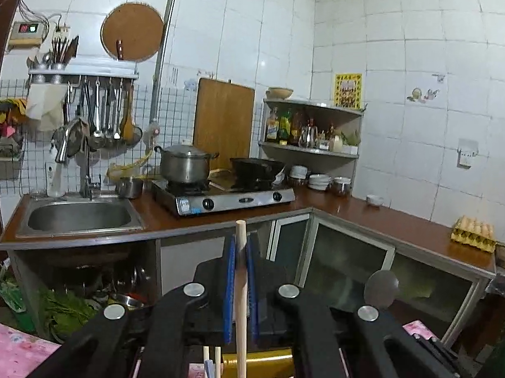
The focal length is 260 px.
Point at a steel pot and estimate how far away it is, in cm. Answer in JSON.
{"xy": [184, 164], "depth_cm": 114.2}
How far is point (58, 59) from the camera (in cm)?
90.7
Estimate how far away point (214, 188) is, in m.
1.26
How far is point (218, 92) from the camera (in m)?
1.54
